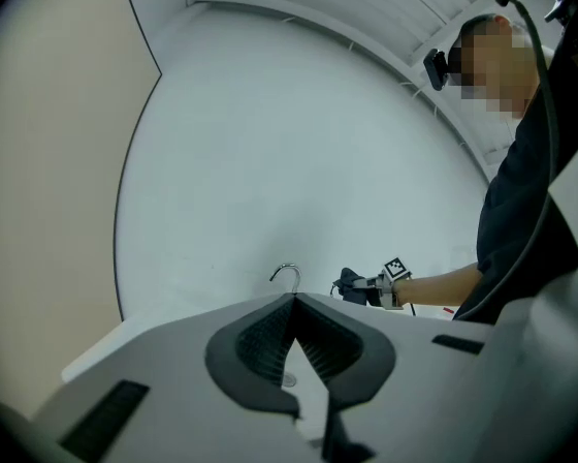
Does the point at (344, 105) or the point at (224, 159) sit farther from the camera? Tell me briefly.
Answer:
The point at (344, 105) lies farther out.
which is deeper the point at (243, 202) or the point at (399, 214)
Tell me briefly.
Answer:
It would be the point at (399, 214).
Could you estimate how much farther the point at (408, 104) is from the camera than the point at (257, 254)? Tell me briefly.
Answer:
Around 11.0 inches deeper.
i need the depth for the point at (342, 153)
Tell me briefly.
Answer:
It's 28.6 inches away.
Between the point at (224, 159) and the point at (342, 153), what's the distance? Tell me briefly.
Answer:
About 22.8 inches apart.
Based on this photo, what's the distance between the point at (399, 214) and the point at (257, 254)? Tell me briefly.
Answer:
~32.8 inches
